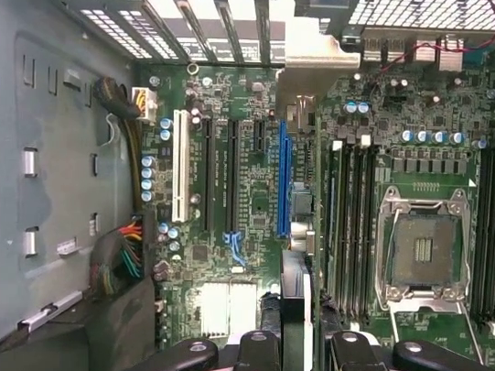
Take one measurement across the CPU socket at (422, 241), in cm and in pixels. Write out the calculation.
True span ≈ 7.9 cm
Opposite edges: (421, 297), (423, 199)
Apparent span = sqrt((423 - 421)^2 + (297 - 199)^2) = 98 px
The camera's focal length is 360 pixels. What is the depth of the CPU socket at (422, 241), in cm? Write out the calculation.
Distance from the camera = focal length * true span / apparent span = 360 * 7.9 / 98 = 29.0 cm
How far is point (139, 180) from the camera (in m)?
0.287
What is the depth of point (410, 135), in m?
0.282
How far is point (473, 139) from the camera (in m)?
0.290
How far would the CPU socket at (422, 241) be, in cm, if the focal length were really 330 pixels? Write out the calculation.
Distance from the camera = focal length * true span / apparent span = 330 * 7.9 / 98 = 26.6 cm
